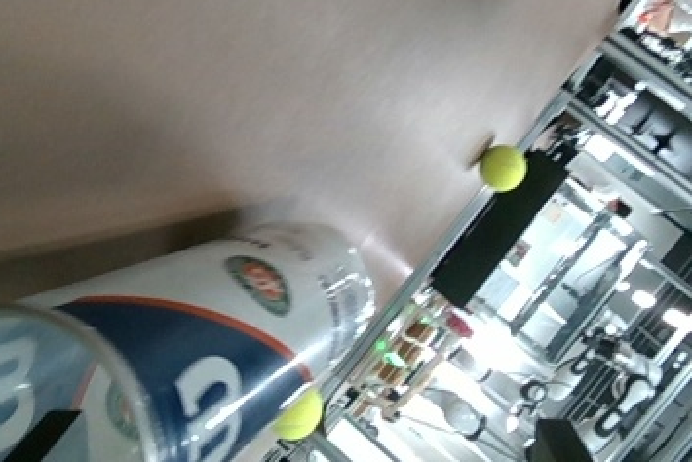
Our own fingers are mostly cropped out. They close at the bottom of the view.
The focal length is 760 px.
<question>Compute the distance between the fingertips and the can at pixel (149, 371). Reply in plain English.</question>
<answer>50 mm, roughly.</answer>
